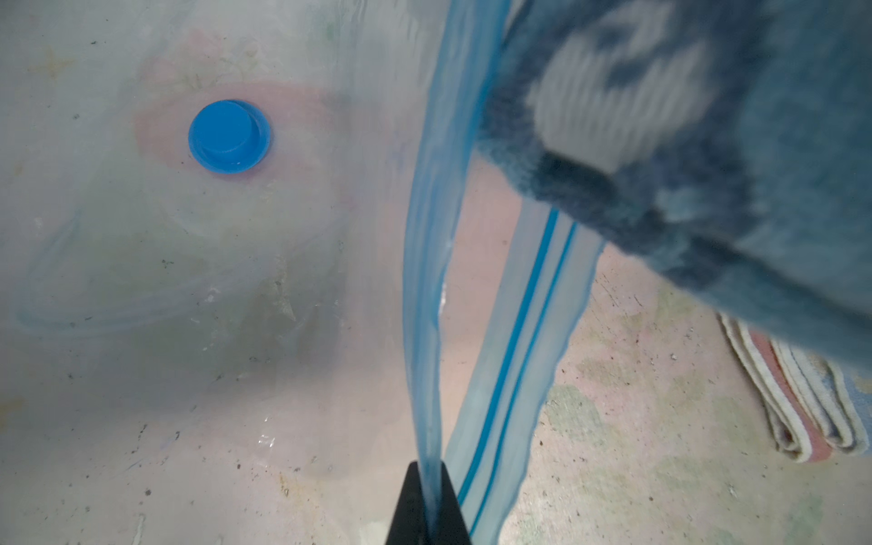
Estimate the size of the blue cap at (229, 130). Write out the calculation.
Real size ≈ 4.6 cm
Opposite edges: (229, 100), (229, 173)
Apparent size = 173 − 100 = 73 px
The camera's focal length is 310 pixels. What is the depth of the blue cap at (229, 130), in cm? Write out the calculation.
Depth = focal length × real size / apparent size = 310 × 4.6 / 73 = 19.5 cm
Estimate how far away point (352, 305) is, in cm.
20.3
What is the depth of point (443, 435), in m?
0.188
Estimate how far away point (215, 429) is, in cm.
18.5
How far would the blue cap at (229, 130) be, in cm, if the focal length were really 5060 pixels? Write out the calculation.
Depth = focal length × real size / apparent size = 5060 × 4.6 / 73 = 318.8 cm
